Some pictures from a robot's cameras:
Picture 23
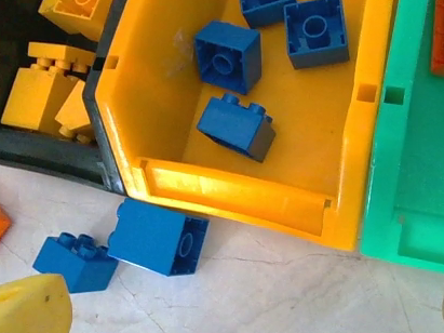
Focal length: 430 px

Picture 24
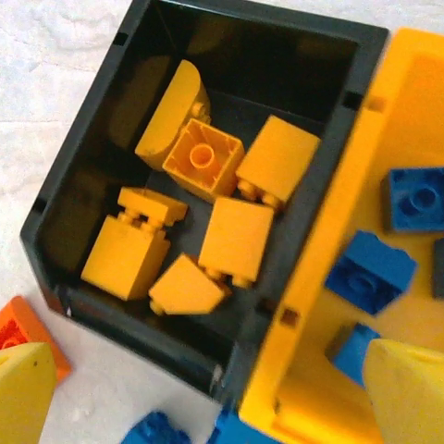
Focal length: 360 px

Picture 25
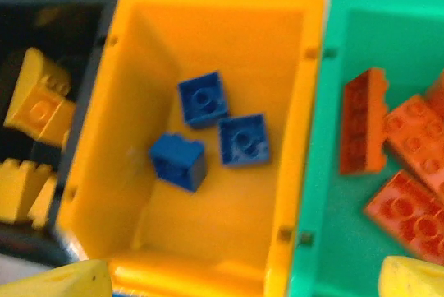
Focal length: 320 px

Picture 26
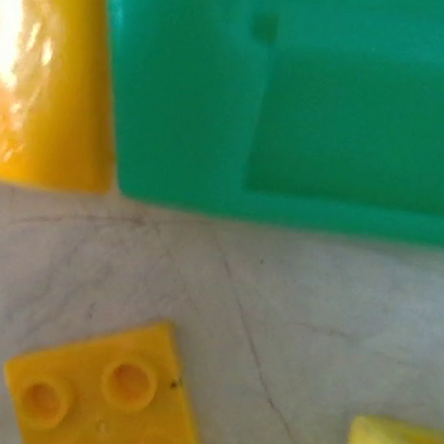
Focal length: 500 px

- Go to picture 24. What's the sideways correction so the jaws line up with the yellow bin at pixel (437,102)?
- Approximately 102 mm right.
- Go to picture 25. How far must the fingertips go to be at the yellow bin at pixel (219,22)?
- 149 mm.
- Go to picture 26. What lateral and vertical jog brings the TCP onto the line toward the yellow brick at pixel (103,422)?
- Correction is 11 mm left and 7 mm up.
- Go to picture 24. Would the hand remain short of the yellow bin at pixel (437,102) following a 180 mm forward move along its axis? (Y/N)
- N
